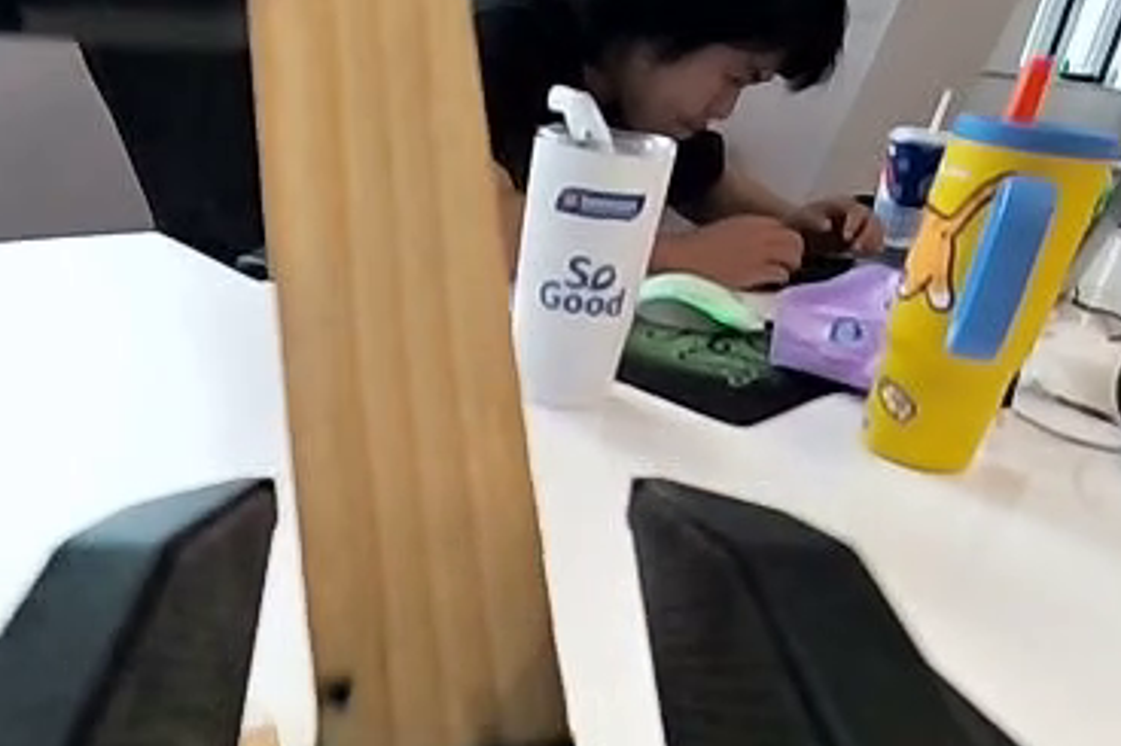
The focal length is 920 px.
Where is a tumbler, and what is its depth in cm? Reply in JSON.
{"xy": [595, 263], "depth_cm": 55.6}
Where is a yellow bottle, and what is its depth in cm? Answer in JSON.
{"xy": [967, 284], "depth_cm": 51.9}
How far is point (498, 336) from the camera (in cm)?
10.9
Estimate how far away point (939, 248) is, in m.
0.534
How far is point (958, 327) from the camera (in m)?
0.517
